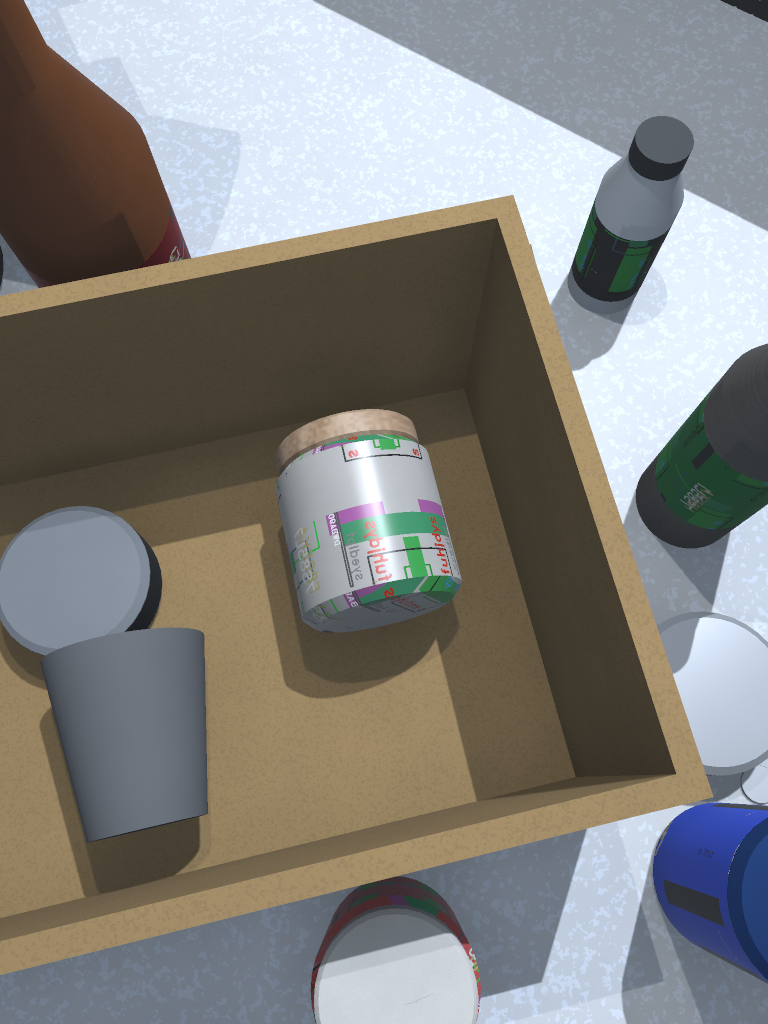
Tell me how far into the scene the bottle at (631, 217) sits, measured from the camera. Use inches. Roughly is fine.
18
distance camera the jar at (363, 522)
Use inches. Roughly is fine.
16
Tell me how far into the scene pixel (451, 504) sits, measured from the camera. Use inches. Roughly is fine.
20
Depth-wise, the can at (77, 579) or the cup at (132, 727): which comes first?
cup
Range to pixel (364, 630)? Use inches. Roughly is fine.
19
Tell me the distance from the camera to pixel (508, 982). Use inches. Roughly is fine.
17
Say the depth of pixel (438, 803). Use inches. Roughly is fine.
18
